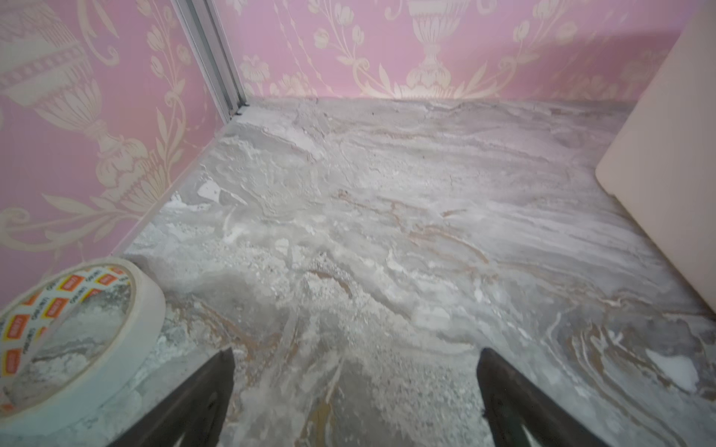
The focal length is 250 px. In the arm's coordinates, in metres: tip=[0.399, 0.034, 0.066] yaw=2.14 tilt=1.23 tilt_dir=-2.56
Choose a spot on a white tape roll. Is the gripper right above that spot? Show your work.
White tape roll: pixel (135, 339)
Going straight down, the gripper lands at: (357, 398)
Gap right in the picture: about -0.128 m
Gap up in the picture: about 0.028 m
Picture right, in the arm's axes = (cos(yaw), sin(yaw)) = (cos(2.14), sin(2.14)) = (-0.539, 0.842)
Picture up, in the arm's axes = (-sin(yaw), cos(yaw)) = (-0.842, -0.539)
Move = gap right * picture right + gap up * picture up = -0.128 * (-0.539, 0.842) + 0.028 * (-0.842, -0.539) = (0.045, -0.123) m
New position = tip + move = (0.399, 0.034) + (0.045, -0.123) = (0.444, -0.089) m
Length of the move = sqrt(0.045^2 + (-0.123)^2) = 0.131 m
Lined up (within 0.02 m)? 0.131 >= 0.02, so no
